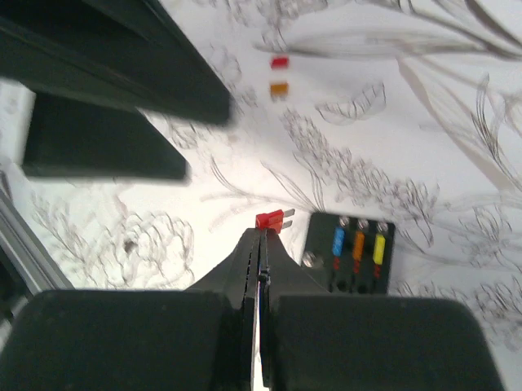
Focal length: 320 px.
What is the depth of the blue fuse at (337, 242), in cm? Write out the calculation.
Physical size ~ 2.3 cm
Edge pixels: (335, 256), (340, 227)
Size in pixels = sqrt((340 - 335)**2 + (256 - 227)**2) = 29 px
Distance = focal length * physical size / size in pixels = 320 * 2.3 / 29 = 25.4 cm
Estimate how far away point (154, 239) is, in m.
0.327
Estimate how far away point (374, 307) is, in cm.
3.3
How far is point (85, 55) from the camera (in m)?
0.087
